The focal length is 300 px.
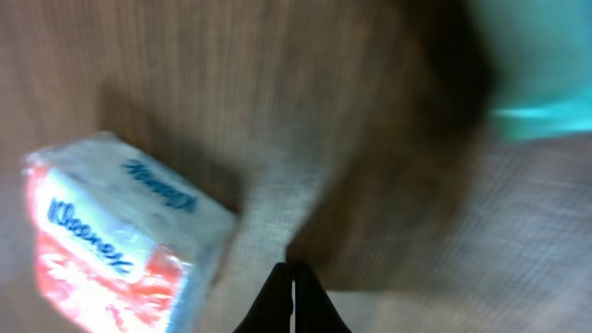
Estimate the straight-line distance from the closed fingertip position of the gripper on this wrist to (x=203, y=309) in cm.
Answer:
5.7

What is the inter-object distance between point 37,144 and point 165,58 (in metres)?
0.082

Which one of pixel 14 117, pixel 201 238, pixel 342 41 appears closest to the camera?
pixel 342 41

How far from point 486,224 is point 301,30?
0.202ft

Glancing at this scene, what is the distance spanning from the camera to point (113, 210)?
7.9cm

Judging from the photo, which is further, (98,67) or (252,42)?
(98,67)

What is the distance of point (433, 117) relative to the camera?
0.064 m

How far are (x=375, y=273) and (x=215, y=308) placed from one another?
0.073m

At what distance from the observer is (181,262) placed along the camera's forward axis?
0.256 feet

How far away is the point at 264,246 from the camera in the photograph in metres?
0.099

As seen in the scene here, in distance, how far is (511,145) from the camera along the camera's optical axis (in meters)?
0.061

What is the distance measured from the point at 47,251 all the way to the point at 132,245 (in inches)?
1.45

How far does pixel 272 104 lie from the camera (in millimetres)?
76

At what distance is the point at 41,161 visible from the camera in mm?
81

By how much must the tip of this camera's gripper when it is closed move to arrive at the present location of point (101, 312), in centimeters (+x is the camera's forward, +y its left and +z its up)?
(0.4, 6.3, -1.4)

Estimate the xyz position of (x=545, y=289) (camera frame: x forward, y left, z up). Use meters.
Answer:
(0.071, -0.061, -0.030)

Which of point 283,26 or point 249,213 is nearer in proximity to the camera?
point 283,26

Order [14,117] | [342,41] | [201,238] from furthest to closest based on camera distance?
[14,117] > [201,238] > [342,41]

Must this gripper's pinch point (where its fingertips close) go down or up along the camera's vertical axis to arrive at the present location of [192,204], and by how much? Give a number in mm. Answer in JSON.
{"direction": "up", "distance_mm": 23}

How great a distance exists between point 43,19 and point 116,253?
0.247ft

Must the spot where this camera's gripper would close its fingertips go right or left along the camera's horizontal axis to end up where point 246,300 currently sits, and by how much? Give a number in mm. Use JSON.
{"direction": "left", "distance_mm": 18}

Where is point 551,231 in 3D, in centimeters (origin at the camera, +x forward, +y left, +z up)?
(6.5, -5.7, -1.5)

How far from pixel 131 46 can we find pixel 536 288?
123 millimetres

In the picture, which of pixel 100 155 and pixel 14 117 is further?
pixel 14 117

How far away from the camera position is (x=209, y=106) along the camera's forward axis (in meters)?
0.083

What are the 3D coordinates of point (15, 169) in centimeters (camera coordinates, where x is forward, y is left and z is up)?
(13.4, 12.6, -0.2)

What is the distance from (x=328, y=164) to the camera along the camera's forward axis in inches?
3.05
